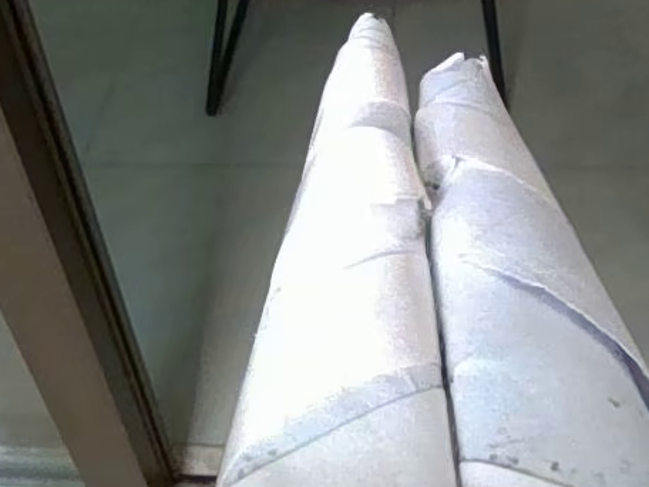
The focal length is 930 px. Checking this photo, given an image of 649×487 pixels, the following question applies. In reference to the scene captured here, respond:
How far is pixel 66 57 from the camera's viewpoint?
1.92 m

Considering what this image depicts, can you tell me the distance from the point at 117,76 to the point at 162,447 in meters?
0.94

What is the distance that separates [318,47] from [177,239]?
0.55m

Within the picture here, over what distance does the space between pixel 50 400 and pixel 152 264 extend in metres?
0.59

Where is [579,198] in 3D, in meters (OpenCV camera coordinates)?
(0.444, -0.078, 1.599)

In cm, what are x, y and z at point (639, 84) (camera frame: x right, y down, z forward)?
(60.8, -30.5, 175.2)

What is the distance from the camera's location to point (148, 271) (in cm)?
157.2

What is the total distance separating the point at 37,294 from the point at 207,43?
3.859 feet

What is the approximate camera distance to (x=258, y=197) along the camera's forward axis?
166.2 centimetres

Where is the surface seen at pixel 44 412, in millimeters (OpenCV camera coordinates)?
(-323, 194, 1090)

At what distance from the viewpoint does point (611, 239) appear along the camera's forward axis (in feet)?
5.06

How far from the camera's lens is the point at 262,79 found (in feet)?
6.12

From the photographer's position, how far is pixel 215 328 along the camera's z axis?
149.4cm

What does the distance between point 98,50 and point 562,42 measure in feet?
3.18

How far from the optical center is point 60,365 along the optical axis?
3.119 feet

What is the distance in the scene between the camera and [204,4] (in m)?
2.02

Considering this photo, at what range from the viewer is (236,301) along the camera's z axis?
1520mm
